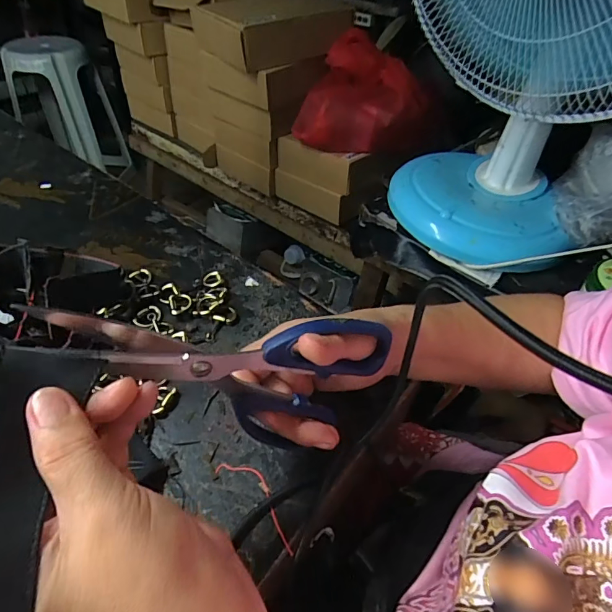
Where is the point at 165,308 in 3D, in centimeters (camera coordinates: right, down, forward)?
(-12.8, 0.3, 38.1)

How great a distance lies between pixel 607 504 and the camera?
0.223 meters

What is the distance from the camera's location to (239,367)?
222mm

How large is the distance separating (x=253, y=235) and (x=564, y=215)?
78.5cm

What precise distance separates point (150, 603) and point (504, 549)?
0.587 ft

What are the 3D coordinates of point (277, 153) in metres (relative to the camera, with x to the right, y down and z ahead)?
(-0.064, -0.340, 0.939)

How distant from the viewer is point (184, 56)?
0.999 m

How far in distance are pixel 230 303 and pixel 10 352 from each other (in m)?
0.235

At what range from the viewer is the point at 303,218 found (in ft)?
3.350

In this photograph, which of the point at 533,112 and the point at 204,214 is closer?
the point at 533,112

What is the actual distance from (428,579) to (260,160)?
0.906 meters

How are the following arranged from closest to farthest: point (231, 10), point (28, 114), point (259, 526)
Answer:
point (259, 526)
point (231, 10)
point (28, 114)

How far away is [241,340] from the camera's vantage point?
361 mm

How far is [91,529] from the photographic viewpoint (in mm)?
143

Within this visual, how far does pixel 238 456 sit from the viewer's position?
29.0 cm

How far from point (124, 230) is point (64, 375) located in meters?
0.331

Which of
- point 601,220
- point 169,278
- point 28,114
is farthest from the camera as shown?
point 28,114

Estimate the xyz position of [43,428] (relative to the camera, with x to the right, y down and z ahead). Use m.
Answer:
(-0.098, 0.046, 0.157)

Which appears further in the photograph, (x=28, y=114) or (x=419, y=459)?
(x=28, y=114)

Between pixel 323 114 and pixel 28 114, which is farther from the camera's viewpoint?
pixel 28 114

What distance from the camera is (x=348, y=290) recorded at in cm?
100.6

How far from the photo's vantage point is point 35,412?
16.0 centimetres

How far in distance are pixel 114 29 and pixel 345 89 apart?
2.261ft
